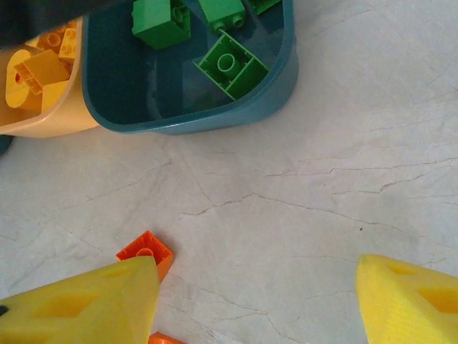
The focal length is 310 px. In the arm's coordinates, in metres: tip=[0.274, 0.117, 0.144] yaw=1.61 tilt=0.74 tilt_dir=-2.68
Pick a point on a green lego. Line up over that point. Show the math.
Green lego: at (161, 17)
Going straight down, the gripper lands at: (323, 241)
Offset right in the image ~ -0.116 m
Offset up in the image ~ 0.180 m
Image right, in the arm's axes = (cos(yaw), sin(yaw)) = (cos(1.61), sin(1.61)) = (-0.039, 0.999)
Image up, in the arm's axes = (-sin(yaw), cos(yaw)) = (-0.999, -0.039)
Move = offset right * image right + offset up * image up = -0.116 * (-0.039, 0.999) + 0.180 * (-0.999, -0.039) = (-0.175, -0.123) m
Target = tip + move = (0.274, 0.117) + (-0.175, -0.123) = (0.099, -0.006) m
Length of the move = sqrt((-0.175)**2 + (-0.123)**2) = 0.214 m
Lined up to begin with (within 0.02 m)? 0.214 >= 0.02, so no
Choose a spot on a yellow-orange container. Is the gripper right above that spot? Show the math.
Yellow-orange container: at (67, 116)
Going straight down, the gripper lands at: (323, 241)
Offset right in the image ~ -0.197 m
Offset up in the image ~ 0.101 m
Image right, in the arm's axes = (cos(yaw), sin(yaw)) = (cos(1.61), sin(1.61)) = (-0.039, 0.999)
Image up, in the arm's axes = (-sin(yaw), cos(yaw)) = (-0.999, -0.039)
Move = offset right * image right + offset up * image up = -0.197 * (-0.039, 0.999) + 0.101 * (-0.999, -0.039) = (-0.093, -0.201) m
Target = tip + move = (0.274, 0.117) + (-0.093, -0.201) = (0.181, -0.084) m
Length of the move = sqrt((-0.093)**2 + (-0.201)**2) = 0.221 m
Lined up (within 0.02 m)? 0.221 >= 0.02, so no
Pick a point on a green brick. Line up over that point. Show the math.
Green brick: at (221, 5)
Going straight down, the gripper lands at: (323, 241)
Offset right in the image ~ -0.068 m
Offset up in the image ~ 0.187 m
Image right, in the arm's axes = (cos(yaw), sin(yaw)) = (cos(1.61), sin(1.61)) = (-0.039, 0.999)
Image up, in the arm's axes = (-sin(yaw), cos(yaw)) = (-0.999, -0.039)
Move = offset right * image right + offset up * image up = -0.068 * (-0.039, 0.999) + 0.187 * (-0.999, -0.039) = (-0.184, -0.075) m
Target = tip + move = (0.274, 0.117) + (-0.184, -0.075) = (0.090, 0.042) m
Length of the move = sqrt((-0.184)**2 + (-0.075)**2) = 0.199 m
Lined up to begin with (within 0.02 m)? 0.199 >= 0.02, so no
